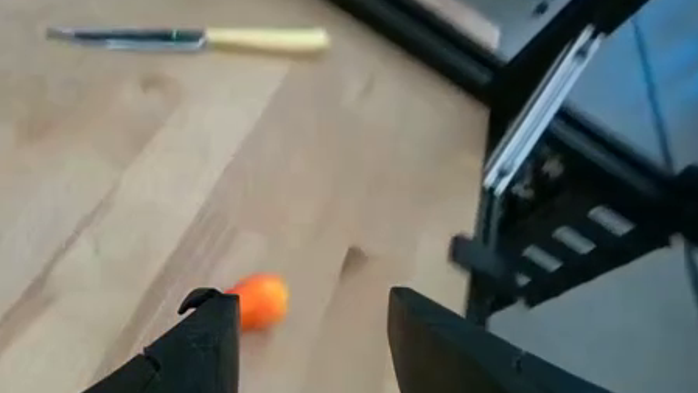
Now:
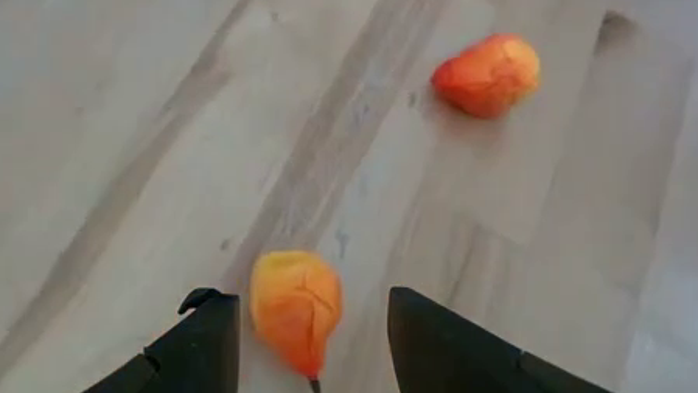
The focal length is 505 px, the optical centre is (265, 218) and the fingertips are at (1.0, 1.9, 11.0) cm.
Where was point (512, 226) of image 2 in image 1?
out of view
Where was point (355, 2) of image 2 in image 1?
[163, 238]
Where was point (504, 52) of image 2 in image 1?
[263, 287]
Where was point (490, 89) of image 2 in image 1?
[253, 314]
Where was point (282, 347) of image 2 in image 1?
out of view
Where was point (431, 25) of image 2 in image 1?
[220, 258]
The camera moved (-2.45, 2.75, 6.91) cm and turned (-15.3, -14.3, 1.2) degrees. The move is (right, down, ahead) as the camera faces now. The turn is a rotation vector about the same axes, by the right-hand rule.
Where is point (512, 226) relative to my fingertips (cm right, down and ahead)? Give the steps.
Match in image 1: out of view, so can't triangulate
Estimated depth: about 18.9 cm
Right of the camera = (x - centre x) * depth / focal length = (512 - 265) * 18.9 / 505 = 9.2 cm
Down from the camera = (y - centre y) * depth / focal length = (226 - 218) * 18.9 / 505 = 0.3 cm
Offset = (right, down, depth) - fingertips = (9.2, 0.3, 18.9) - (1.0, 1.9, 11.0) = (8.2, -1.6, 7.9) cm
Between the fingers? no
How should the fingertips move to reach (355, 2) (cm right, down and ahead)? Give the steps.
Match in image 1: (163, 238)
Lens distortion: small
Corrected for the turn = (163, 238) rotated by (15.3, 14.3, -1.2) degrees = (289, 102)
Shift in y = 102 - 2 = 100 px
Pixels from centre = 102 - 218 = -116 px
Depth = (focal length * move down - pixels from centre * move ahead) / shift = (505 * 2.75 - (-116) * 6.91) / 100 = (1388.75 - (-801.56)) / 100 = 2190.31 / 100 = 21.9 cm
Right of the camera = (x - centre x) * depth / focal length = (355 - 265) * 21.9 / 505 = 3.9 cm
Down from the camera = (y - centre y) * depth / focal length = (2 - 218) * 21.9 / 505 = -9.4 cm
Offset = (right, down, depth) - fingertips = (3.9, -9.4, 21.9) - (1.0, 1.9, 11.0) = (2.9, -11.3, 10.9) cm
Between the fingers? no
